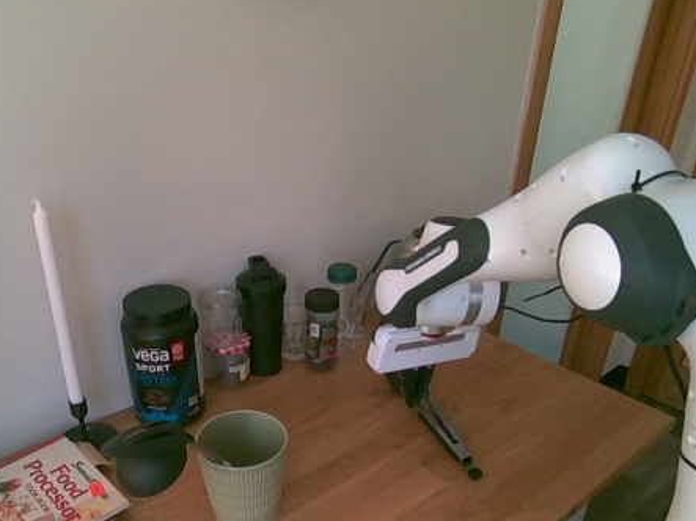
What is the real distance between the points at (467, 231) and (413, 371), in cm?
39.4
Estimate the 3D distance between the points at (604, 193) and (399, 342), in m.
0.48
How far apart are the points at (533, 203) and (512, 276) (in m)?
0.10
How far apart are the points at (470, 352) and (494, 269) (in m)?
0.40
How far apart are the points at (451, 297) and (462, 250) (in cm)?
15.0
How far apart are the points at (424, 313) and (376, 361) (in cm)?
18.0
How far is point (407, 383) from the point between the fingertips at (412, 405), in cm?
5.1
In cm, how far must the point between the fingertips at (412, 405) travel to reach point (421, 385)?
5.3
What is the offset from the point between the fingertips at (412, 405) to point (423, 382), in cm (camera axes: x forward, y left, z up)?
-3.8, -1.0, 4.4
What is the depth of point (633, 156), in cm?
52.9
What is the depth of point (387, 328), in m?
0.98
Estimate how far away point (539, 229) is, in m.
0.61
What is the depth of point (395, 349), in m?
1.00
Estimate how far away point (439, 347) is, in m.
1.03
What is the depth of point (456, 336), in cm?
103.0
